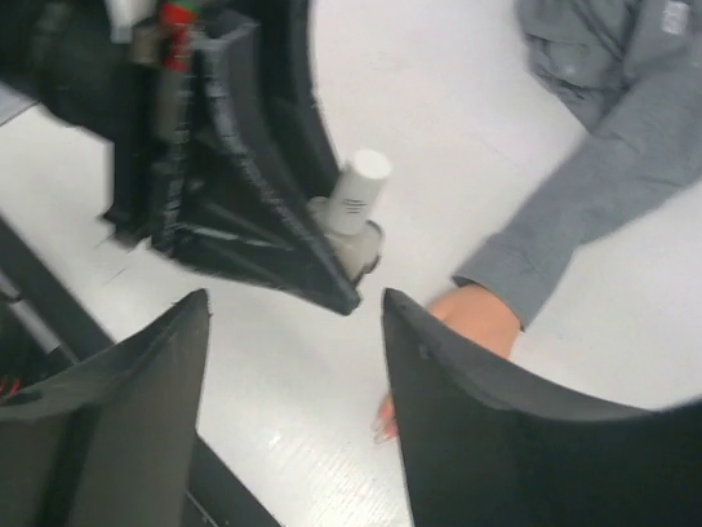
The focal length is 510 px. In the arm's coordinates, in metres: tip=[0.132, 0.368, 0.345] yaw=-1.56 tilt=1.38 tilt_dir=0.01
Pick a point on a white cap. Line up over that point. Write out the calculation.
White cap: at (363, 180)
Spot straight below the gripper: (294, 441)
Gap right in the image ≈ 0.023 m
Gap up in the image ≈ 0.044 m
Image right, in the arm's axes = (cos(yaw), sin(yaw)) = (cos(-1.56), sin(-1.56)) = (0.011, -1.000)
Image up, in the arm's axes = (-sin(yaw), cos(yaw)) = (1.000, 0.011)
Move = gap right * image right + gap up * image up = 0.023 * (0.011, -1.000) + 0.044 * (1.000, 0.011) = (0.044, -0.023) m
New position = tip + move = (0.132, 0.368) + (0.044, -0.023) = (0.176, 0.345) m
Distance to move = sqrt(0.044^2 + (-0.023)^2) = 0.050 m
Lined up before the move (within 0.02 m)? 0.050 >= 0.02, so no
